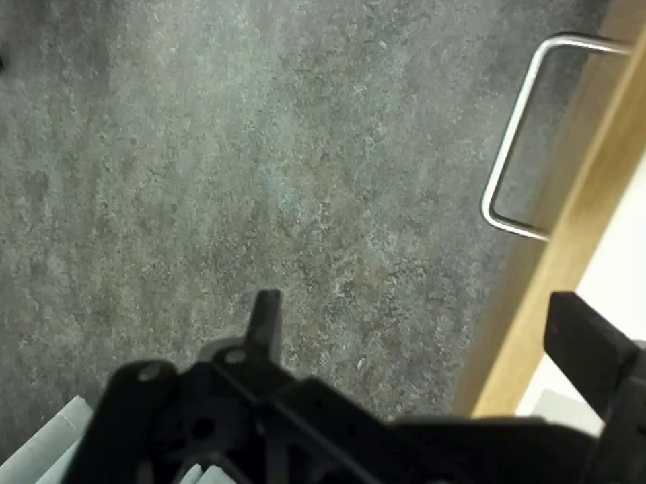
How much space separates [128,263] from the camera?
155.7cm

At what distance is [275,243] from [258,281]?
0.140 meters

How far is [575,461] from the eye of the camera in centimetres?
8.6

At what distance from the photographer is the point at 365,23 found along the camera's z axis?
1023mm

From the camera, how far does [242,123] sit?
1.219 meters

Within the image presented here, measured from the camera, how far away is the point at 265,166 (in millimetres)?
1235

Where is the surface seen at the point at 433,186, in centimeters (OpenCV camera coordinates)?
(24.0, -12.2, 108.5)

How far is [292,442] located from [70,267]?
5.941 ft

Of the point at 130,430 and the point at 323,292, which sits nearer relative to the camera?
the point at 130,430

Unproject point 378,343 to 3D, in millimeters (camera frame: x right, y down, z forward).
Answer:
(144, 265, 1286)

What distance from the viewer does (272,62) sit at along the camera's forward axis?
113.2 centimetres

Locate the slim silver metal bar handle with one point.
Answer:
[513, 124]

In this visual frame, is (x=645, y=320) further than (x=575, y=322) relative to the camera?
Yes

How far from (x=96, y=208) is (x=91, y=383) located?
758 millimetres

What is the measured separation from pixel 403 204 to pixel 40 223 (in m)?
1.265

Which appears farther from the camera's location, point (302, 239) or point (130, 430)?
point (302, 239)

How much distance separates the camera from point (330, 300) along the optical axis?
1.298 meters

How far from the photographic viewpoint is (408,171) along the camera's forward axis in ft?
3.596
